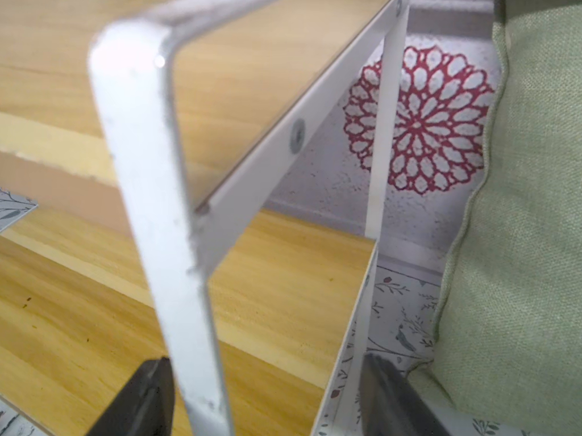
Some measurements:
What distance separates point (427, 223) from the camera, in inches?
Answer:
About 20 inches.
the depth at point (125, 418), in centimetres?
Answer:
I'd say 8 centimetres.
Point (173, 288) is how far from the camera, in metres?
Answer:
It's about 0.06 metres away.
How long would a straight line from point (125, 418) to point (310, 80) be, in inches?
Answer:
approx 3 inches
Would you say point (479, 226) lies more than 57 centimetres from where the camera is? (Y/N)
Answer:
N
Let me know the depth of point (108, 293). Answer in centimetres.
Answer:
Approximately 27 centimetres.
